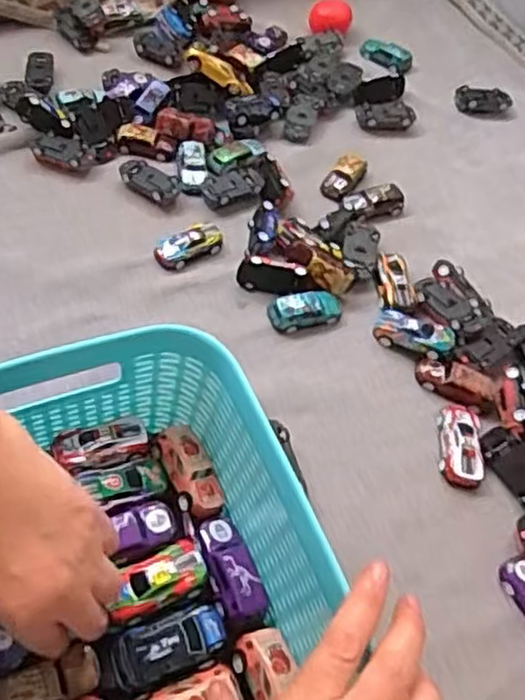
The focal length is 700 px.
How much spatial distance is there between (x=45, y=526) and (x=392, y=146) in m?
0.59

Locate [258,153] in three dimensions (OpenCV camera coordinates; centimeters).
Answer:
(-0.5, -20.3, 70.7)

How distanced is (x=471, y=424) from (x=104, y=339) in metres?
0.32

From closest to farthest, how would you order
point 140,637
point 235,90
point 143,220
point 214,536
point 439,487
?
point 140,637
point 214,536
point 439,487
point 143,220
point 235,90

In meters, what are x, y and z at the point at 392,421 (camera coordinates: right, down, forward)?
(0.100, 0.053, 0.590)

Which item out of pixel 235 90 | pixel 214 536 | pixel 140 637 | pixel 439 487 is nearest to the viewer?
pixel 140 637

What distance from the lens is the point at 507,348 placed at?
0.64 metres

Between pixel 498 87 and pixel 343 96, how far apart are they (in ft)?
0.62

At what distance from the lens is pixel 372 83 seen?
0.81m

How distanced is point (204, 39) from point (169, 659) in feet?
2.26

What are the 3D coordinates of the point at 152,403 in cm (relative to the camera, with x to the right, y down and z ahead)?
(-7.6, 3.4, 47.8)

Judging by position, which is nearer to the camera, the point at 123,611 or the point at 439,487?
the point at 123,611

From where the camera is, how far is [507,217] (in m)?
0.75

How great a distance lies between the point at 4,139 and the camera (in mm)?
662

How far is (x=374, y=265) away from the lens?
654mm

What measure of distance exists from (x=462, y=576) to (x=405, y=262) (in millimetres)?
268

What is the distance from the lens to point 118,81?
724 millimetres

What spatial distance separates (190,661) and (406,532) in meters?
0.20

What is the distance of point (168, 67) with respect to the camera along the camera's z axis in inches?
30.47

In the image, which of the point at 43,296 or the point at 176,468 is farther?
the point at 43,296

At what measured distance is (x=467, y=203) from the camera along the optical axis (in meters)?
0.75

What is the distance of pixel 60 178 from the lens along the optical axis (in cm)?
66.1
